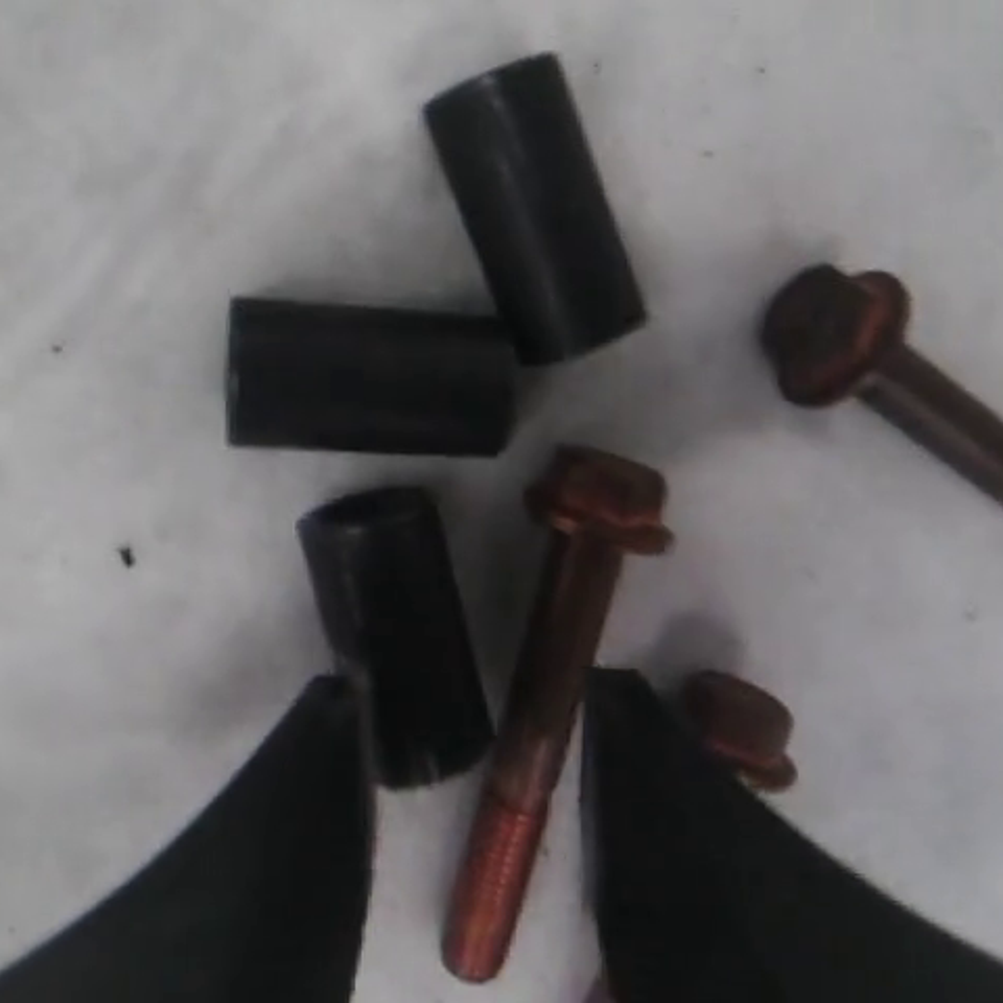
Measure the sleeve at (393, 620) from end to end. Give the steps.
True span ≈ 3.8 cm
Edge pixels: (361, 491), (434, 783)
Span in the image = √((434 - 361)² + (783 - 491)²) = 301 px
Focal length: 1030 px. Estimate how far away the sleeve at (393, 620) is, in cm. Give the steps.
Depth = focal length · true span / span in the image = 1030 · 3.8 / 301 = 13.0 cm
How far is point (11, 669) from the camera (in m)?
0.126
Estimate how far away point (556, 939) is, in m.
0.151
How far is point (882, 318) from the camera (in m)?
0.138
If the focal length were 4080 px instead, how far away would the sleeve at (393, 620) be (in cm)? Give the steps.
Depth = focal length · true span / span in the image = 4080 · 3.8 / 301 = 51.5 cm
